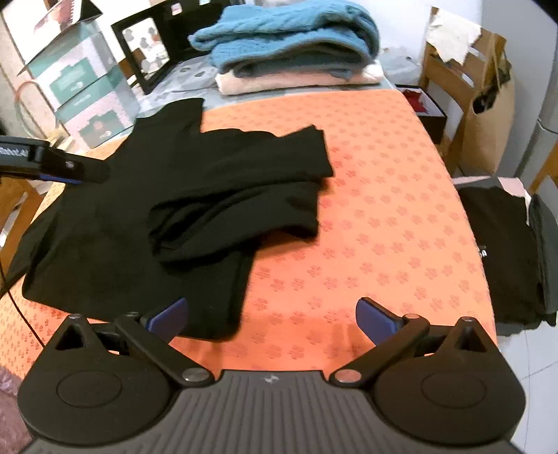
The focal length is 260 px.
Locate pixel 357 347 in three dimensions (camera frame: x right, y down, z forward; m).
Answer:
(0.066, 0.086, 0.182)

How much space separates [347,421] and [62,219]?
1.667 ft

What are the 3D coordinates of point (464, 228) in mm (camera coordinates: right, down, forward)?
(195, -9, 212)

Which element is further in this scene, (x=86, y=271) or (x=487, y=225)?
(x=487, y=225)

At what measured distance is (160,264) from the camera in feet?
0.833

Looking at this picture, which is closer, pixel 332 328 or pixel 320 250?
pixel 332 328

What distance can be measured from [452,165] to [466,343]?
0.966 meters

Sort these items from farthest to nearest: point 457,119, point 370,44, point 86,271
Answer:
point 457,119 > point 370,44 > point 86,271

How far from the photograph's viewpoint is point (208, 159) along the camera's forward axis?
0.327m

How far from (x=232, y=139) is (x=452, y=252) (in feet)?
0.990

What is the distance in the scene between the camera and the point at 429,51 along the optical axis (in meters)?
0.708

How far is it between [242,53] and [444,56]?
0.854 meters

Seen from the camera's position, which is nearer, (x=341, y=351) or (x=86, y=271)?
(x=341, y=351)

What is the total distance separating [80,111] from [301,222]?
58.6 cm

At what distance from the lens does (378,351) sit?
0.067 m

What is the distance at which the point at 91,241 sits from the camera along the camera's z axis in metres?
0.302

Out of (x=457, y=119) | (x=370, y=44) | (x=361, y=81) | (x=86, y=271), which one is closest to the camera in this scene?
(x=86, y=271)

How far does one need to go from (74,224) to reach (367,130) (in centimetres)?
47.3

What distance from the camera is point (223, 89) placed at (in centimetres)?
44.2

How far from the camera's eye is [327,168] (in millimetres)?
249

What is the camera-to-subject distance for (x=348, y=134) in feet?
1.054

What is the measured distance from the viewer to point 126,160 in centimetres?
39.9

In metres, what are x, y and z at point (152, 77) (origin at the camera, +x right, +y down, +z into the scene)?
(-0.386, -0.509, 0.648)
